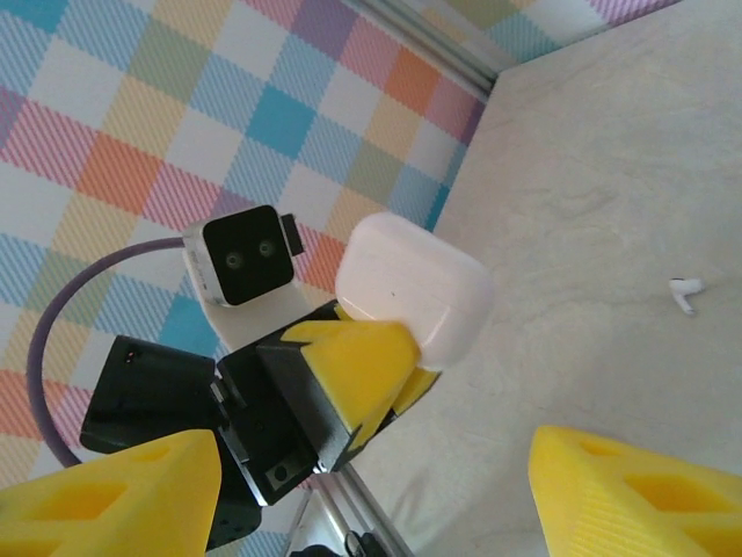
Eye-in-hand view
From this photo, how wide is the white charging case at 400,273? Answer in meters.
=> about 0.032 meters
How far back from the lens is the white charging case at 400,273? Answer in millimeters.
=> about 155 millimeters
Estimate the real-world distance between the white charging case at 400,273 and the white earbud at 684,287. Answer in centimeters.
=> about 33.8 centimeters
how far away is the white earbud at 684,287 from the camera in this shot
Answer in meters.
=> about 0.377 meters
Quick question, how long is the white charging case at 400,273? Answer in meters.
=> about 0.056 meters
